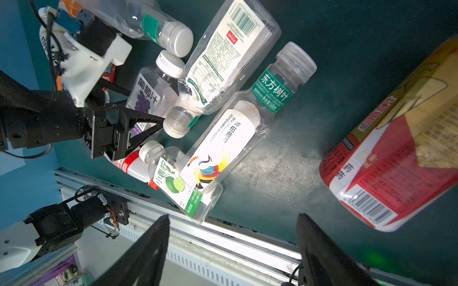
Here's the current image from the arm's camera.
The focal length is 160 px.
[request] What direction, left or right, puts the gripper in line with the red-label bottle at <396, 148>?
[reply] right
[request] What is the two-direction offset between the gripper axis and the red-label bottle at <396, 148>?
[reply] Move 12.4 centimetres right and 2.3 centimetres up.
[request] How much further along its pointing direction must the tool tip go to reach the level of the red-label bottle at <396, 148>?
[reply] 3.8 centimetres forward.
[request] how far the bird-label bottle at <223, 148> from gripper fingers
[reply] The gap is 9.6 centimetres.
